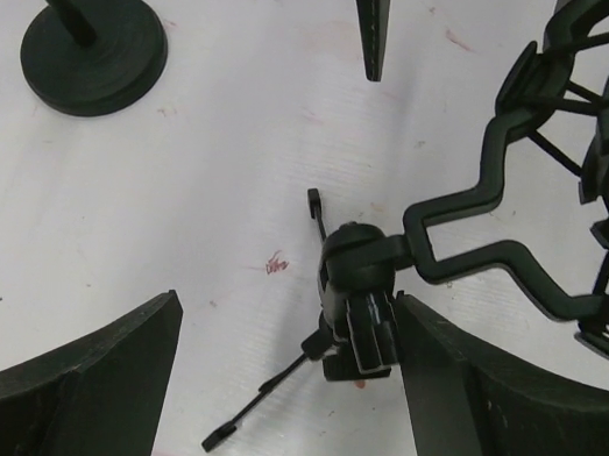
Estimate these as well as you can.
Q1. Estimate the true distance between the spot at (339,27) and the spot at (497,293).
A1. 0.24 m

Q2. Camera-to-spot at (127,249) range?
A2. 0.32 m

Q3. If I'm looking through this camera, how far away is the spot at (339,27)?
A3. 0.38 m

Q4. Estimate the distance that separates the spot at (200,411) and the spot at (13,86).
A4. 0.30 m

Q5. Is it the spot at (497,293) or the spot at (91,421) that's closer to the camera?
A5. The spot at (91,421)

